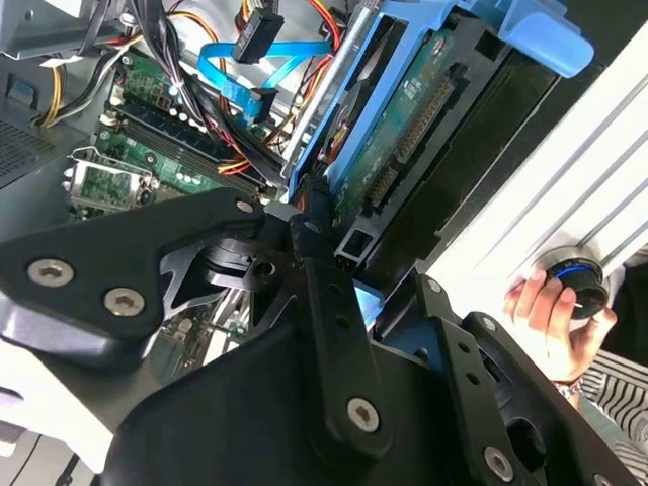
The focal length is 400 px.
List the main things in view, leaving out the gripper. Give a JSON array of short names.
["green circuit board", "bundled wires", "blue cable", "blue plastic frame", "hand", "round black knob", "striped fabric", "white ridged surface"]
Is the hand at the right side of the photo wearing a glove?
No, the hand is bare.
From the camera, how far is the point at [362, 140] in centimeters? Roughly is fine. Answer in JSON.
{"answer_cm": 13}
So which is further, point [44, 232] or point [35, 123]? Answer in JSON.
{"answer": "point [35, 123]"}
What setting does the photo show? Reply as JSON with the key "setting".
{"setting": "the inside of an open computer case, with a white ridged surface beside it"}
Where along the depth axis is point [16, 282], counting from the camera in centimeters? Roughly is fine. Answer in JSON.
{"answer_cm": 6}
